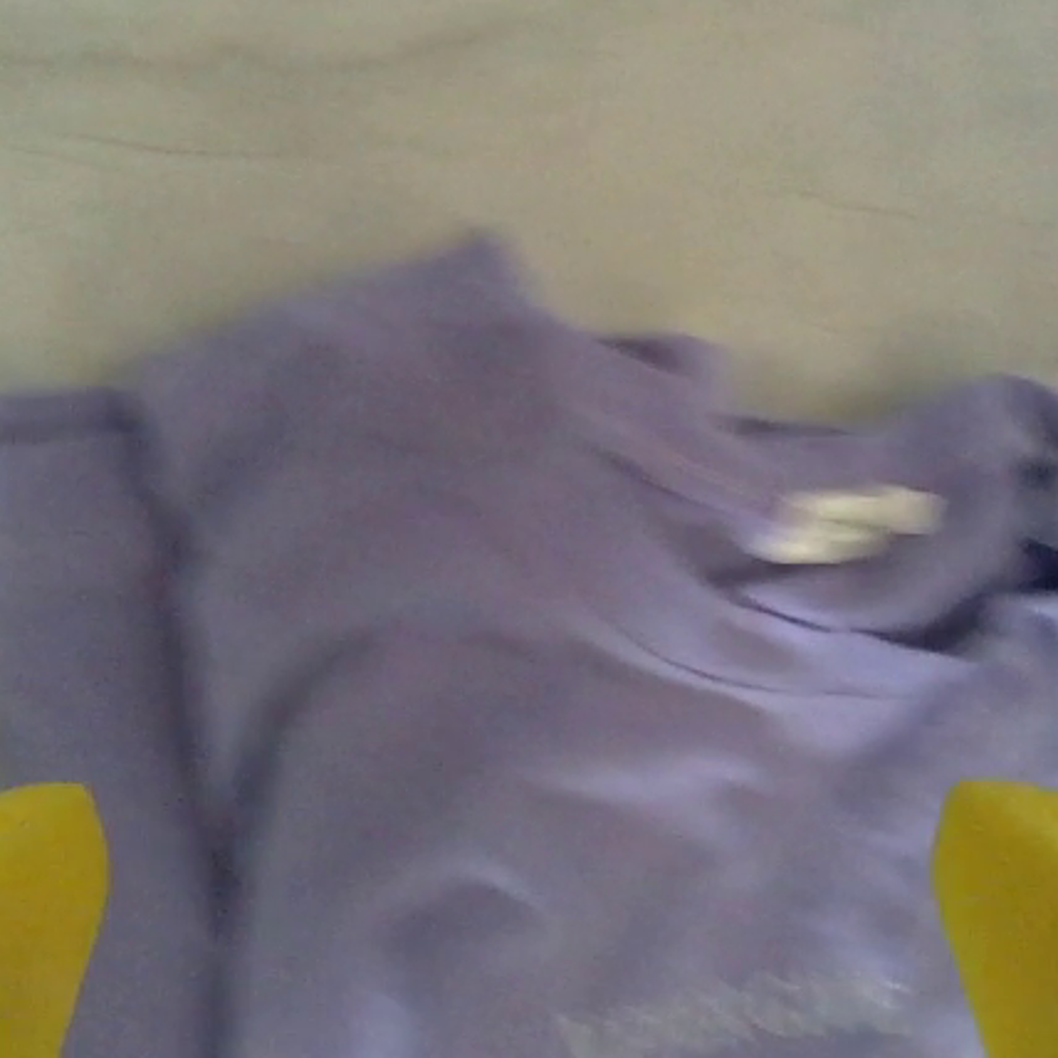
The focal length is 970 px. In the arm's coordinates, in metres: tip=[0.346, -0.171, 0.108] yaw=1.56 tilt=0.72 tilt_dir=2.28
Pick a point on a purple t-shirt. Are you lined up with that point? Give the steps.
Purple t-shirt: pixel (401, 587)
Going straight down, the gripper lands at: (260, 691)
Gap right in the picture ≈ 0.024 m
Gap up in the picture ≈ 0.015 m
Picture right, in the arm's axes = (cos(yaw), sin(yaw)) = (cos(1.56), sin(1.56)) = (0.011, 1.000)
Picture up, in the arm's axes = (-sin(yaw), cos(yaw)) = (-1.000, 0.011)
Move = gap right × picture right + gap up × picture up = 0.024 × (0.011, 1.000) + 0.015 × (-1.000, 0.011) = (-0.015, 0.024) m
New position = tip + move = (0.346, -0.171) + (-0.015, 0.024) = (0.331, -0.147) m
Length of the move = √((-0.015)² + 0.024²) = 0.028 m
Lined up (within 0.02 m)? 0.028 ≥ 0.02, so no
